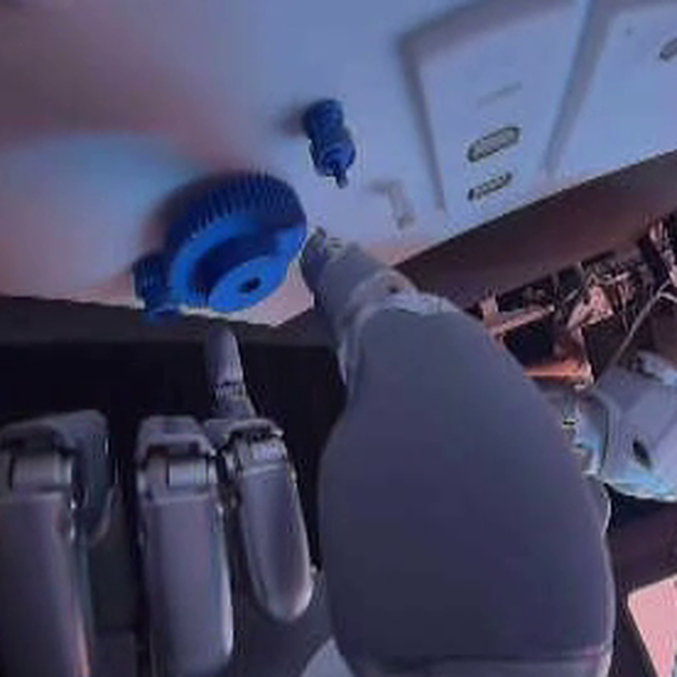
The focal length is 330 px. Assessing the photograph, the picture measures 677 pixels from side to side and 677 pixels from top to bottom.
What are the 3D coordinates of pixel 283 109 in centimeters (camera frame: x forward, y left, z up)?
(9.0, 1.6, 5.6)

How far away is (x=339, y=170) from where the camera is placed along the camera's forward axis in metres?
0.097

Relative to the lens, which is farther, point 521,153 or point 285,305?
point 285,305

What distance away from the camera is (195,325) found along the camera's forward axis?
0.219 metres

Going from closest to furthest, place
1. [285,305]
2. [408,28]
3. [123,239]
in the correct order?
[408,28] < [123,239] < [285,305]

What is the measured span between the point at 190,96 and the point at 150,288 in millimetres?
73

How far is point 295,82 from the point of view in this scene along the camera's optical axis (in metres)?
0.083

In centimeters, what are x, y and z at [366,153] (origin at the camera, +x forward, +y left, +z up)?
(12.2, -1.1, 5.8)

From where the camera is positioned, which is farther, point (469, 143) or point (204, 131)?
point (469, 143)

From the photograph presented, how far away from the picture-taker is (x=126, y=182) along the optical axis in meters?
0.086

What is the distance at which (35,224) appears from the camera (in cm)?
7.7

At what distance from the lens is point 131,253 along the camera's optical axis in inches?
4.64

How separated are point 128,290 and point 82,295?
23 millimetres

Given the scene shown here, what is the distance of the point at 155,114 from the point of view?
7.2cm

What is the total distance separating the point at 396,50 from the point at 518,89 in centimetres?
4.9

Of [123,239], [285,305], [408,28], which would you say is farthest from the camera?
[285,305]

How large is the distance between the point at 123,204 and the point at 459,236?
22.0 cm

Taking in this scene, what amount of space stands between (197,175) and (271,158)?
0.083ft

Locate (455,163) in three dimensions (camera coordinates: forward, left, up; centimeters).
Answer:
(13.1, -5.0, 6.1)

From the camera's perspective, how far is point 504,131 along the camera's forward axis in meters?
0.117

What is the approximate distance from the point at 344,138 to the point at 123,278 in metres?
0.108

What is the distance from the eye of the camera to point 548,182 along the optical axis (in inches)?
7.14

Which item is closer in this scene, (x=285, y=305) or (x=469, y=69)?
(x=469, y=69)
